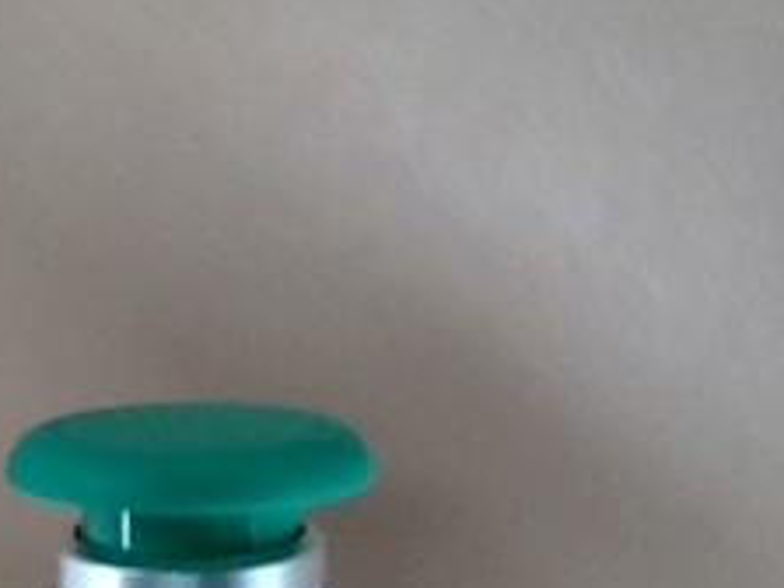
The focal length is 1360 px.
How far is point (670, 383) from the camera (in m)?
0.318
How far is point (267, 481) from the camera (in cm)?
14.0
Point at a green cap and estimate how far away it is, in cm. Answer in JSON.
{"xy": [194, 488], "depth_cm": 13.8}
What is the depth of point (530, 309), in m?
0.319
